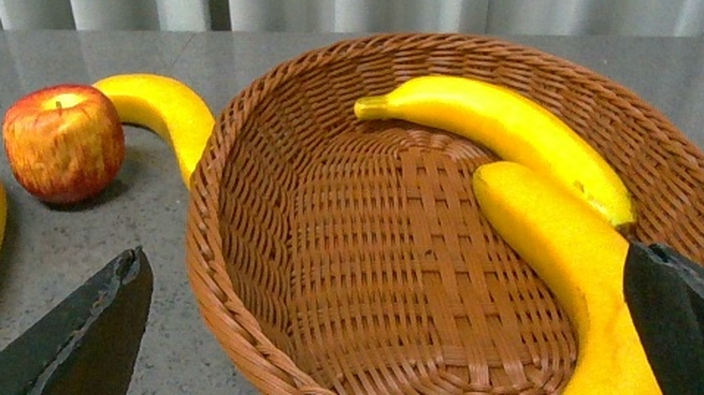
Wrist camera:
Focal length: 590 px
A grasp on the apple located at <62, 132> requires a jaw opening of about 6.8 cm.
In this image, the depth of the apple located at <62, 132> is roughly 34.6 cm.
